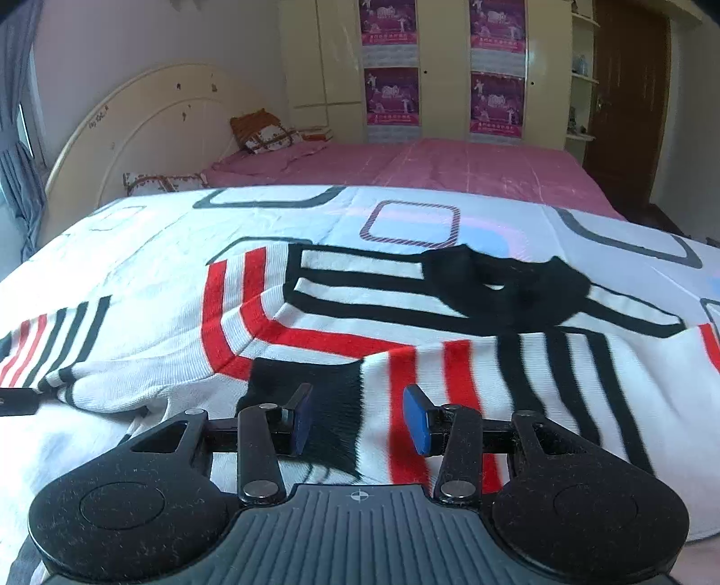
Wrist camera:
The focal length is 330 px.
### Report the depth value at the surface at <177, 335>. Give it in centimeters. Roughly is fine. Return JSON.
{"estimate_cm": 25}

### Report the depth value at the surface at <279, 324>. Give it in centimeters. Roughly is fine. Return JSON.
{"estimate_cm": 26}

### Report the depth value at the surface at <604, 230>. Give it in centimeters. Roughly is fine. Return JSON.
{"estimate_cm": 36}

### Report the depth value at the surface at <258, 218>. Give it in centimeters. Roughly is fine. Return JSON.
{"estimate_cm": 42}

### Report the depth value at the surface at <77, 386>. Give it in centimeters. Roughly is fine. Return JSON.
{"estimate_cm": 19}

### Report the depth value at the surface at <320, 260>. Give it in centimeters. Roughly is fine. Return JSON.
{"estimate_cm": 31}

